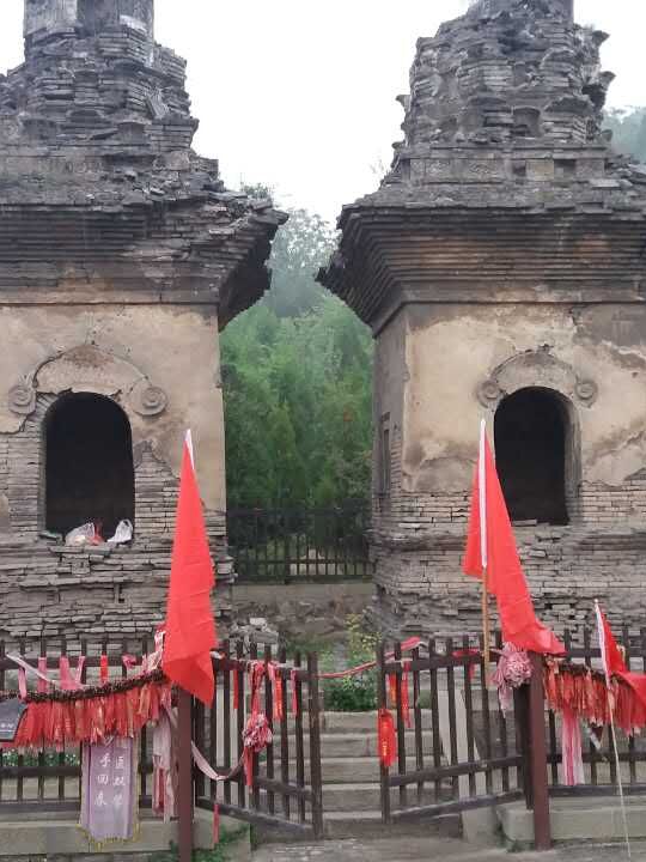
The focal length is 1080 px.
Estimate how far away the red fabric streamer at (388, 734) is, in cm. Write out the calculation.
Opposite edges: (386, 708), (388, 767)
Real span: about 37.5 cm
Apparent span = sqrt((388 - 386)^2 + (767 - 708)^2) = 59 px
Distance = focal length * real span / apparent span = 1080 * 37.5 / 59 = 686.4 cm
